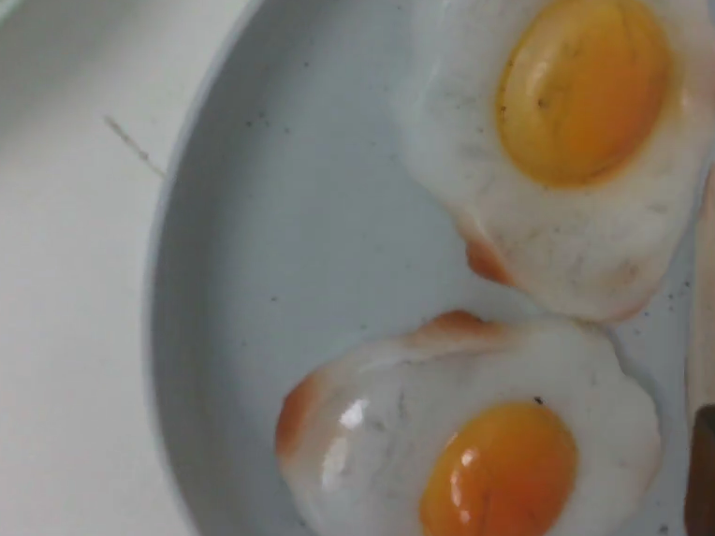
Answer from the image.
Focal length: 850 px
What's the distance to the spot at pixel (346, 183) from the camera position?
15.9cm.

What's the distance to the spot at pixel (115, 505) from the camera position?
16.4cm.

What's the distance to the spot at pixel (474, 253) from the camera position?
16.8cm.

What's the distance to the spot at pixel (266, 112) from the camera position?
14.9cm.

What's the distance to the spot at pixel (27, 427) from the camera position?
15.5cm.

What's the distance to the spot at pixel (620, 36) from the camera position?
16.1cm.

